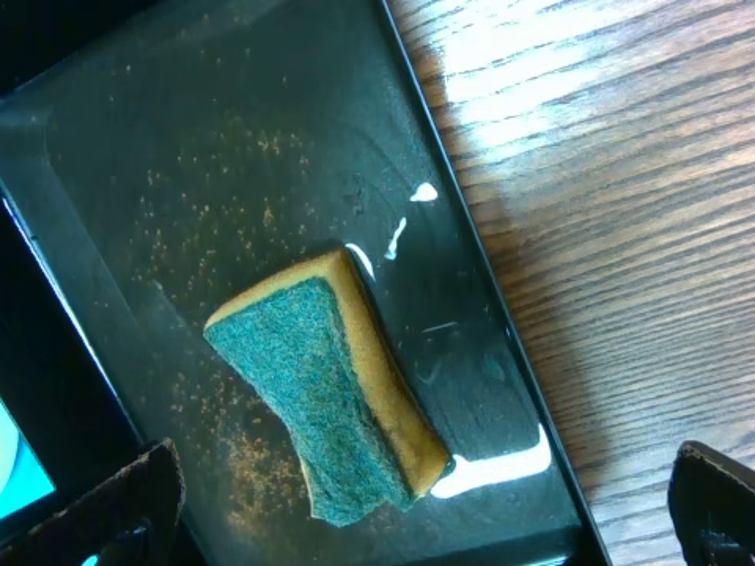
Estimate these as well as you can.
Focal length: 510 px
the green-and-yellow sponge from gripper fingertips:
89 mm.
